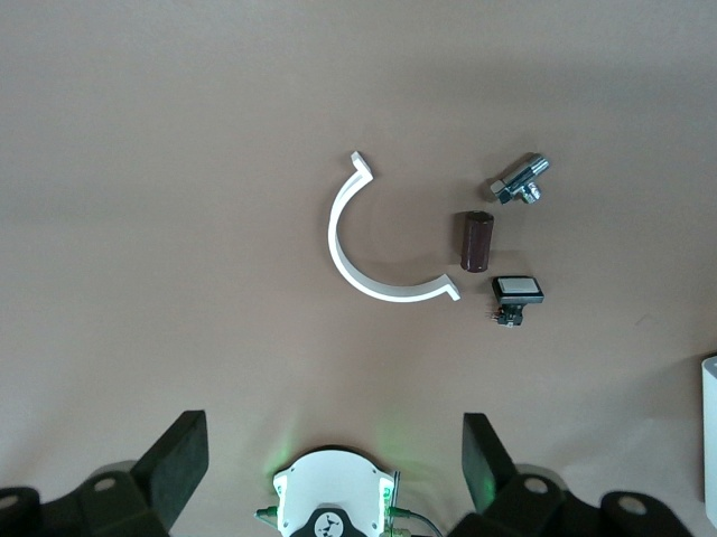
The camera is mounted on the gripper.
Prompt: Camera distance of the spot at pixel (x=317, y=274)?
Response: 0.505 m.

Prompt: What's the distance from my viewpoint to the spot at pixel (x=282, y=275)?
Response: 0.504 m.

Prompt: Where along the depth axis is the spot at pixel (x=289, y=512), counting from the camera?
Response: 0.603 m.

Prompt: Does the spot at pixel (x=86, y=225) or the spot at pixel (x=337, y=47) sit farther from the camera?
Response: The spot at pixel (x=86, y=225).

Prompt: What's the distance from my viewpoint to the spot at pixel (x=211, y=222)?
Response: 0.471 m.

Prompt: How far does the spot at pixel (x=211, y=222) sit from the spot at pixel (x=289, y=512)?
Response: 0.418 m.

